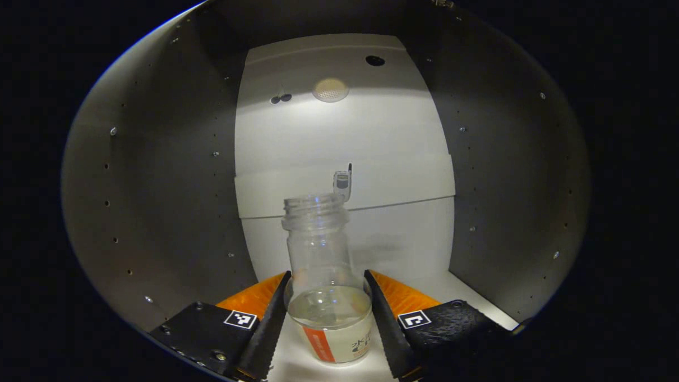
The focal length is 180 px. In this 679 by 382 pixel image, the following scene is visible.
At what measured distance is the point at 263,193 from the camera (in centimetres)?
23.1

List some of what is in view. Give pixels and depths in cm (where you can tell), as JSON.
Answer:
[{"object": "cabinet", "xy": [155, 174]}, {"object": "bottle", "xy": [326, 288], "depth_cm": 8.8}]

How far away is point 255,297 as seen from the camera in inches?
3.55

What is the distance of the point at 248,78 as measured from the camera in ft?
0.785

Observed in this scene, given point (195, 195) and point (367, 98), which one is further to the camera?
point (367, 98)

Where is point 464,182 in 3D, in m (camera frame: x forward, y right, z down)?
(0.203, 0.172, -0.015)

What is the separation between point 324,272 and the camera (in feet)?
0.298

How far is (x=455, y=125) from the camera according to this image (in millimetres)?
198

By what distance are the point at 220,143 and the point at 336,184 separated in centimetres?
17.5

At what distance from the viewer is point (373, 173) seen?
23.0 cm

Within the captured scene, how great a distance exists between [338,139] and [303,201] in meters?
0.166

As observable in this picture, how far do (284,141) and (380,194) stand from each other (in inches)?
6.11

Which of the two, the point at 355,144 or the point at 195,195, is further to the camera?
the point at 355,144

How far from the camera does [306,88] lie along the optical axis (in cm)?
24.0

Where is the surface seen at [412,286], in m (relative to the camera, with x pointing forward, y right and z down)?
(0.217, 0.111, 0.163)

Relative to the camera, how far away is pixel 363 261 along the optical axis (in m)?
0.229

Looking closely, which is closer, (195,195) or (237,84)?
(195,195)

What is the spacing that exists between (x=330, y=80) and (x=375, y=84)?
73 millimetres
